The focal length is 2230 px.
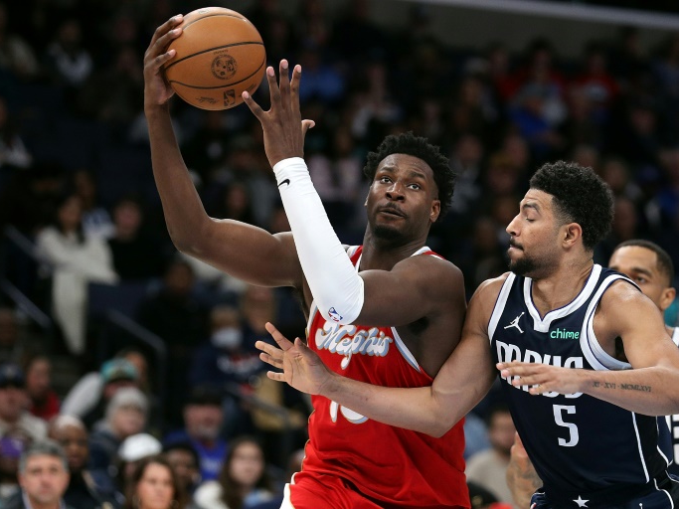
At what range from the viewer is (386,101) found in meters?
28.7

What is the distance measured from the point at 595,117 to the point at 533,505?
23.0 m

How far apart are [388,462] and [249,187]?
50.6 ft

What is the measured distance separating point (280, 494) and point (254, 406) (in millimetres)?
2386

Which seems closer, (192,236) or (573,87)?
(192,236)

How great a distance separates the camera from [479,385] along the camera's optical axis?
8573 mm

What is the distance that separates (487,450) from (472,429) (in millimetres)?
976

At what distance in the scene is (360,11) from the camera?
30.7 m

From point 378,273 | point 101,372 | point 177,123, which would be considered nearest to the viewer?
point 378,273

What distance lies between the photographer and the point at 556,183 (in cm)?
854

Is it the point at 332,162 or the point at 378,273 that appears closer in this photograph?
the point at 378,273

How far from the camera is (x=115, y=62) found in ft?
84.0

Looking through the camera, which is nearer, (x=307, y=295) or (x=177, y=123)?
(x=307, y=295)

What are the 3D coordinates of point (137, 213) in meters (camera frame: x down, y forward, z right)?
(-0.41, 22.18, -2.01)

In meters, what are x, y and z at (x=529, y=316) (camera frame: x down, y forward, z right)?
(0.24, 8.46, 0.72)

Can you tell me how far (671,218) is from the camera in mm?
28333

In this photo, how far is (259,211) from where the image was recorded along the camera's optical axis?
23.9m

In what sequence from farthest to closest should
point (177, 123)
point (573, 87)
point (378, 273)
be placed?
point (573, 87) > point (177, 123) > point (378, 273)

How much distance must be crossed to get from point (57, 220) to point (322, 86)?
7.40 meters

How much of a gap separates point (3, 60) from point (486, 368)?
55.8 feet

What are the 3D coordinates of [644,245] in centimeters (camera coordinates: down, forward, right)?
(-5, 1136, 156)

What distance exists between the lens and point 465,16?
34353 mm

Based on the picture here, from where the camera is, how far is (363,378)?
28.5ft
